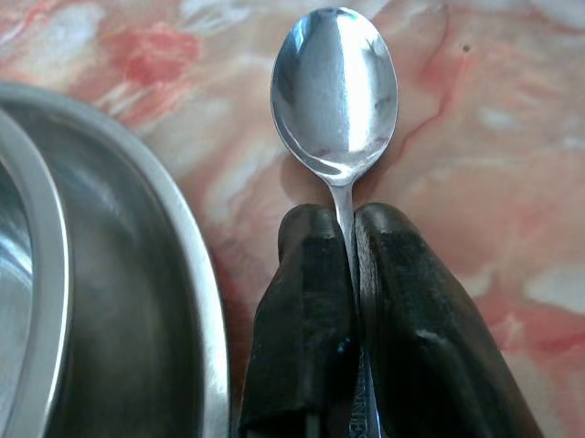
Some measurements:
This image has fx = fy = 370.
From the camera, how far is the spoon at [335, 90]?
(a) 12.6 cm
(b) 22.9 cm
a
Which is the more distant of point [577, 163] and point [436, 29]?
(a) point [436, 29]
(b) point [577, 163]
a
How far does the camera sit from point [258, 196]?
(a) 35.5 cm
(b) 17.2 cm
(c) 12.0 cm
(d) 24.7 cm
c
